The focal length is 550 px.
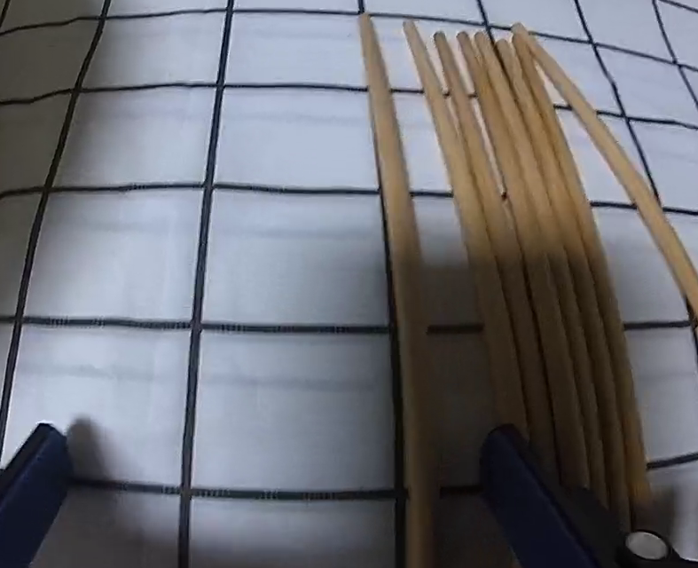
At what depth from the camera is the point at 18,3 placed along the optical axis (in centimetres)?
16.5

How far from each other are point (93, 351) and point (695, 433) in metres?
0.16

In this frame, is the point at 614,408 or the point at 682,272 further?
the point at 682,272

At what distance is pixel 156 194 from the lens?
0.450 feet

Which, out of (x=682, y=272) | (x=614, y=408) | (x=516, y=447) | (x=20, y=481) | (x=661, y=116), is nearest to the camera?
(x=20, y=481)

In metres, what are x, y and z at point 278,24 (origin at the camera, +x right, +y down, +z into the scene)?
(-0.022, -0.088, 0.170)

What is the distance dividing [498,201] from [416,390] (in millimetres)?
58

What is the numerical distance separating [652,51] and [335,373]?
19.2cm

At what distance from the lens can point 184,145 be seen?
144mm

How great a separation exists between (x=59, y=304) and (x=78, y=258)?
1.3 cm

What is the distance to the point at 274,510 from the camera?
10.9 centimetres

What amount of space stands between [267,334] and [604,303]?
9.0cm

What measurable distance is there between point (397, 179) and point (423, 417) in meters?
0.06

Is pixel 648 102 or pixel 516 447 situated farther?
pixel 648 102

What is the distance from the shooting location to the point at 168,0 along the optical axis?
0.17m

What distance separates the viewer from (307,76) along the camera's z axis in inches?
6.32

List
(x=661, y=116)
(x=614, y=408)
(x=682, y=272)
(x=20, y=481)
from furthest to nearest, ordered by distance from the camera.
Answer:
(x=661, y=116) > (x=682, y=272) > (x=614, y=408) > (x=20, y=481)

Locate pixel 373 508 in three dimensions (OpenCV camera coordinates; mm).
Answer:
(6, 49, 112)

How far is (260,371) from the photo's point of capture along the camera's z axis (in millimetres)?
121

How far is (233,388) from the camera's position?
0.12 m

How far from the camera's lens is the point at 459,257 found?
0.14m

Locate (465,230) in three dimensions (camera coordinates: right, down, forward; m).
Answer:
(0.031, -0.014, 0.142)
